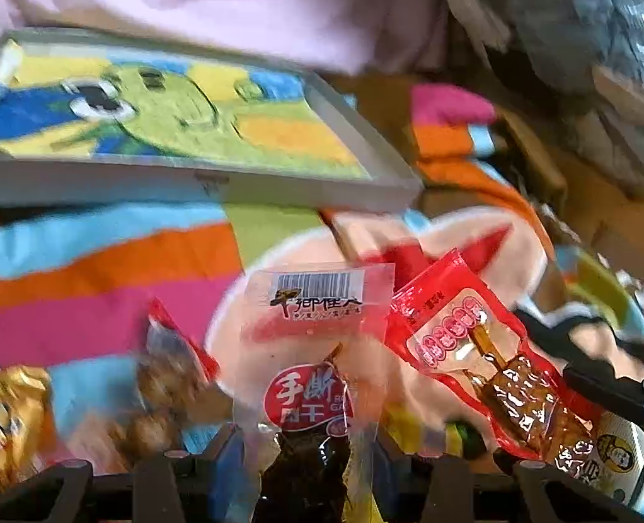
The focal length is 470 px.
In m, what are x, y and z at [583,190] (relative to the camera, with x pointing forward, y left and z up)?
(0.548, -0.343, 0.102)

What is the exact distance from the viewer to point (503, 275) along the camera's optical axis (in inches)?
14.77

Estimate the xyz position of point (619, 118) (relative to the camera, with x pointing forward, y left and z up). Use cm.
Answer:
(44.7, -33.9, 17.5)

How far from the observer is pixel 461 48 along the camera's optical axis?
67.0 cm

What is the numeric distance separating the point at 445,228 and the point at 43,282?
0.33 meters

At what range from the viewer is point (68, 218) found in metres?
0.27

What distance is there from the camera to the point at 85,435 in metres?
0.15

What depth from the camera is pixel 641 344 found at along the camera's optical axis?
31.7cm

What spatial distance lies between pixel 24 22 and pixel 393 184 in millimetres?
388

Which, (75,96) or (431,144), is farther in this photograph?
(431,144)

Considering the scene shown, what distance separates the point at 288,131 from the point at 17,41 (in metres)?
0.29

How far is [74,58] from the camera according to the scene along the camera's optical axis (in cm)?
39.5

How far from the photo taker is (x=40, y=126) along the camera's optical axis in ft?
1.00

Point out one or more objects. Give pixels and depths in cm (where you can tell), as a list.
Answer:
- striped blanket [78, 279]: 24.0 cm
- shallow grey tray [172, 188]: 28.3 cm
- clear jerky packet [307, 392]

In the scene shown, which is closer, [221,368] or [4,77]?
[221,368]

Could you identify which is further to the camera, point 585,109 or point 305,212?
point 585,109

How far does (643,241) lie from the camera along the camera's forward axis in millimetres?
496

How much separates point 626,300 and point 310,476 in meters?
0.36
